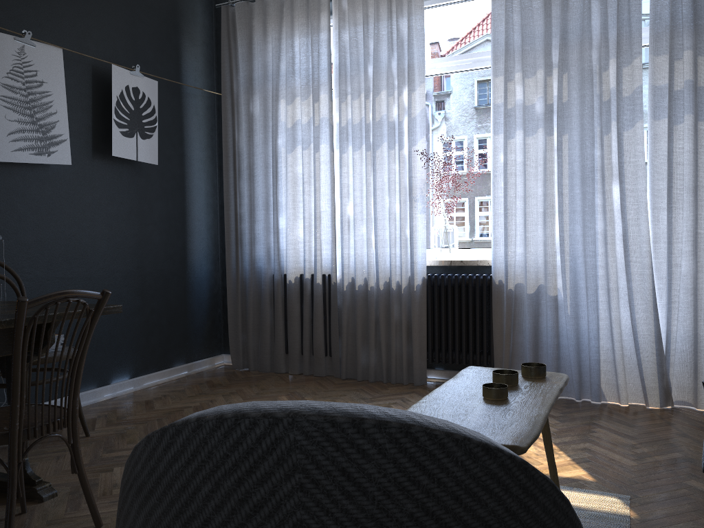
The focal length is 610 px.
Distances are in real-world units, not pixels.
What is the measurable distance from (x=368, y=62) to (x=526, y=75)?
1.06 meters

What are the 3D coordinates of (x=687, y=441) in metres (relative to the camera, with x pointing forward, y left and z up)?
(2.86, -1.57, -0.78)

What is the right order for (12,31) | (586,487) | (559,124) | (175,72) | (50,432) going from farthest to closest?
(175,72)
(559,124)
(12,31)
(586,487)
(50,432)

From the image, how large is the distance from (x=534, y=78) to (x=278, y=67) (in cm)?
184

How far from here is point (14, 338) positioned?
1732 millimetres

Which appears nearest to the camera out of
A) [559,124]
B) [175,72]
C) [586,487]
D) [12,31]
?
[586,487]

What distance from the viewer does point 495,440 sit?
3.95ft

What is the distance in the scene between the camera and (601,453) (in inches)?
107

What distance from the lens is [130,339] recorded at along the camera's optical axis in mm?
4073

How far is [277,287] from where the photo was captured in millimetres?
4516

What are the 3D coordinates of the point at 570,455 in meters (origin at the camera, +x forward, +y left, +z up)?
(2.69, -0.96, -0.80)

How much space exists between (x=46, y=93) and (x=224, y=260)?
1913mm

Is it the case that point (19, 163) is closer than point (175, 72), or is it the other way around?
point (19, 163)

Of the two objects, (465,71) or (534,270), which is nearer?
(534,270)

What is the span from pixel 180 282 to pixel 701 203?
3.43 m

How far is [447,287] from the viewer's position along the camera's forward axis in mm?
4005

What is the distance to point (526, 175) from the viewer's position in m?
3.70

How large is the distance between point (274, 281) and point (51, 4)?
2.22 m

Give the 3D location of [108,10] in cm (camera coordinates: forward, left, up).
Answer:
(389, 155, 168)

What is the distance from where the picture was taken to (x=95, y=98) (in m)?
3.80

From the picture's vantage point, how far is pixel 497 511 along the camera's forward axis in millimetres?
484

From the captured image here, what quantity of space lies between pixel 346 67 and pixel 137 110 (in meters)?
1.42

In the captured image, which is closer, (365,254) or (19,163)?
(19,163)
